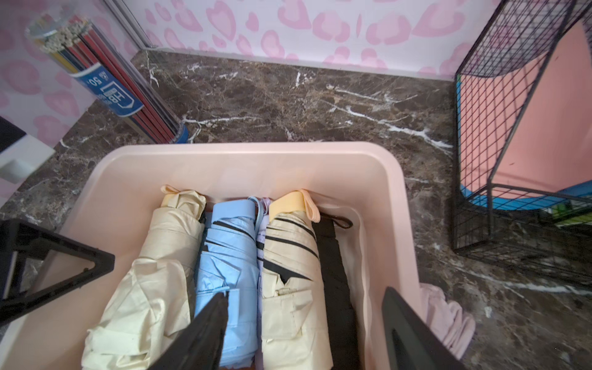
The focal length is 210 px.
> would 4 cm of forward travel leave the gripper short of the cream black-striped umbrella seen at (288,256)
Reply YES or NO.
YES
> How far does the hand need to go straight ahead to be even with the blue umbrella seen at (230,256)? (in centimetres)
About 9.9 cm
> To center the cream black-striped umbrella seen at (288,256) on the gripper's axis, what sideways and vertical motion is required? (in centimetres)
Left by 1.0 cm and down by 5.6 cm
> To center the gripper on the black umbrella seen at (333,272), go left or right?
Right
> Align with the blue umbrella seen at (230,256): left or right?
Left
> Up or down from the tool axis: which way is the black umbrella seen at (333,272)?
Down
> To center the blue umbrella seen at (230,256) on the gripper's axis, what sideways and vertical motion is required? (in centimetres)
Left by 7.1 cm and down by 6.9 cm
